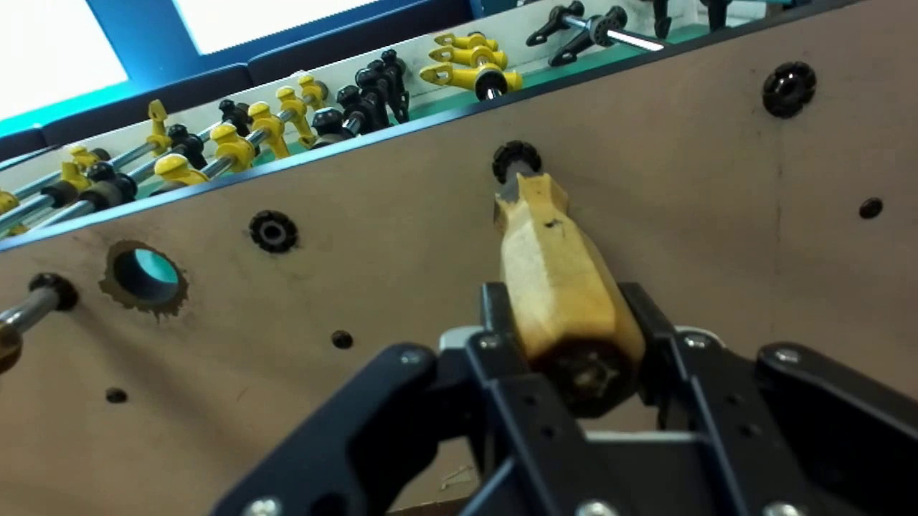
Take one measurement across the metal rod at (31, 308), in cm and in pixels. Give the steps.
Real size ≈ 3.2 cm
Opposite edges: (8, 325), (56, 292)
Apparent size = sqrt((56 - 8)^2 + (325 - 292)^2) = 58 px
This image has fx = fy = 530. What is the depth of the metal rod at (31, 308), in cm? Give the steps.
Depth = focal length * real size / apparent size = 530 * 3.2 / 58 = 29.2 cm
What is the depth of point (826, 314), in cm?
34.6
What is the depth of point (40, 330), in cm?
33.6
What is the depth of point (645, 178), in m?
0.300
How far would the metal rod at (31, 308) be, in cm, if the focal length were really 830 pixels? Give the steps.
Depth = focal length * real size / apparent size = 830 * 3.2 / 58 = 45.8 cm
